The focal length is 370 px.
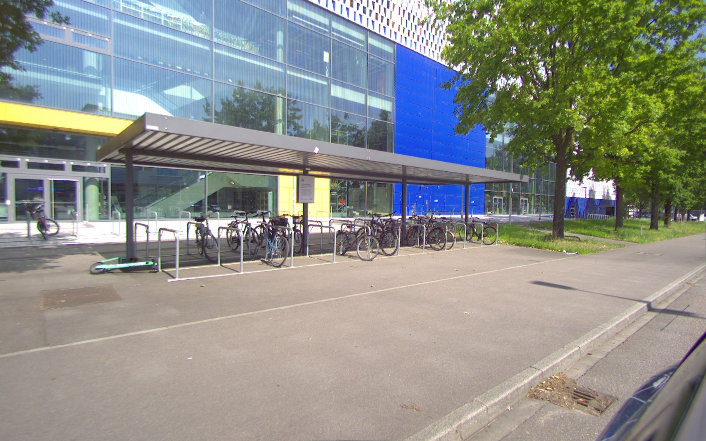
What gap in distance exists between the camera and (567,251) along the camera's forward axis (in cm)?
1323

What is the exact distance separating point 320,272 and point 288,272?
25.3 inches

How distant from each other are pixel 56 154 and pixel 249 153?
1535 centimetres

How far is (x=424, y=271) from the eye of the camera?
8.05m

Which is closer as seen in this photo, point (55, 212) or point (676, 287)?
point (676, 287)

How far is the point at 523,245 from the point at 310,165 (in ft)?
30.6

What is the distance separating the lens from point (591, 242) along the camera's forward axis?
1643 cm

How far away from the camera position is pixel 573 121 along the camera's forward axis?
40.7 feet

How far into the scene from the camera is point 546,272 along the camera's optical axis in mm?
8567

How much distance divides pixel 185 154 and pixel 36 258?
437 centimetres

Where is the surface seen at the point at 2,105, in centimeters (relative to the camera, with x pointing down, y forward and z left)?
(-461, 1574, 1490)

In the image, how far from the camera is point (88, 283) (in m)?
5.99

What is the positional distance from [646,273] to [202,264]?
10.5m

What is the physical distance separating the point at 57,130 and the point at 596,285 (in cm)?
2247

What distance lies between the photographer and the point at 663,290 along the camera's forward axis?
23.2ft

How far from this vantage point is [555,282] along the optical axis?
24.4 feet

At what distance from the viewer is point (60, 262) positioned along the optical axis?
7997 millimetres

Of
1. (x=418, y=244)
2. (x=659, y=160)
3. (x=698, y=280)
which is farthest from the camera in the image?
(x=659, y=160)

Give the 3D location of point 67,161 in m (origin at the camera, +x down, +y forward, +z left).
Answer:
(-2.63, 18.14, 13.95)

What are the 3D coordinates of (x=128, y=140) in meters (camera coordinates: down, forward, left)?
(-1.24, 6.23, 3.75)

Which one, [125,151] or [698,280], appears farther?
[698,280]

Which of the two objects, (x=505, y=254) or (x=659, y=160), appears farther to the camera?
(x=659, y=160)

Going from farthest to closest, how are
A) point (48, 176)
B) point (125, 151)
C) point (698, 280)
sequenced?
point (48, 176) → point (698, 280) → point (125, 151)
